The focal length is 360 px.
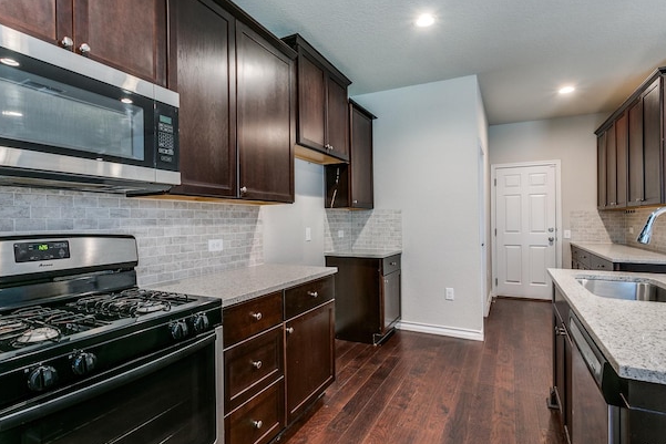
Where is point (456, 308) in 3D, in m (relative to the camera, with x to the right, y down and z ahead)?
(1.26, 0.88, 3.62)

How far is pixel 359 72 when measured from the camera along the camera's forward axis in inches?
134

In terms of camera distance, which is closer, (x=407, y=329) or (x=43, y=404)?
(x=43, y=404)

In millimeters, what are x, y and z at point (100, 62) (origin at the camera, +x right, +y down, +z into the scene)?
(-881, -604, 1371)

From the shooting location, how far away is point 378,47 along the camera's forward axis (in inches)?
114

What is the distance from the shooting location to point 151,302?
139 centimetres

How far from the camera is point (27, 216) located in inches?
56.4

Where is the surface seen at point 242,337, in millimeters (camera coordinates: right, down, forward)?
(-417, 530, 1648)

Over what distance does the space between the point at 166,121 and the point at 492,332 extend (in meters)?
3.64

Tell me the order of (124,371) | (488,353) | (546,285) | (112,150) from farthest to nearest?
1. (546,285)
2. (488,353)
3. (112,150)
4. (124,371)

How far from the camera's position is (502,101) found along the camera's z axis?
4.27 meters

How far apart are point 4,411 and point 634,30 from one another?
3.97m

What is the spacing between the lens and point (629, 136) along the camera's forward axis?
348 centimetres

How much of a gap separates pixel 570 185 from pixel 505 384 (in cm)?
360

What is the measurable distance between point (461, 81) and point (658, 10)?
1.50m

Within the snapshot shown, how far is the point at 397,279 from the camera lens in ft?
12.5

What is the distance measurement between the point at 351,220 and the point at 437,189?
1.02m

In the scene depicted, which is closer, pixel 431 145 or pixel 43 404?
pixel 43 404

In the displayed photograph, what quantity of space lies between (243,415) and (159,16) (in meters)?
1.84

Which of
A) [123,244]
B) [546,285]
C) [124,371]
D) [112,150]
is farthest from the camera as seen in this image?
[546,285]

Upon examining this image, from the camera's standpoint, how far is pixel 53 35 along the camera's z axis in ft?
4.08

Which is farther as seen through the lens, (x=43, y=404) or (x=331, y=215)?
(x=331, y=215)

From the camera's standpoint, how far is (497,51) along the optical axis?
2.97m
